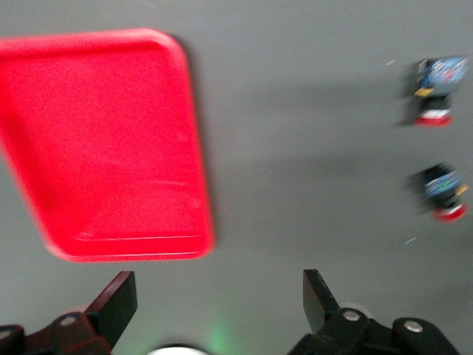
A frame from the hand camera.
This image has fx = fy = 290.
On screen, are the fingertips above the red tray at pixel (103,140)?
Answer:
No.
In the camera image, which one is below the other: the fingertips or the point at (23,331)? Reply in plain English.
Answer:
In the camera image, the point at (23,331) is below the fingertips.
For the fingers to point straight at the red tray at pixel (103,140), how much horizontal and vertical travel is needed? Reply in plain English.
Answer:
18.0 centimetres left and 9.7 centimetres up.
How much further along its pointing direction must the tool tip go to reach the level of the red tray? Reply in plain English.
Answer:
Around 24.6 centimetres forward.
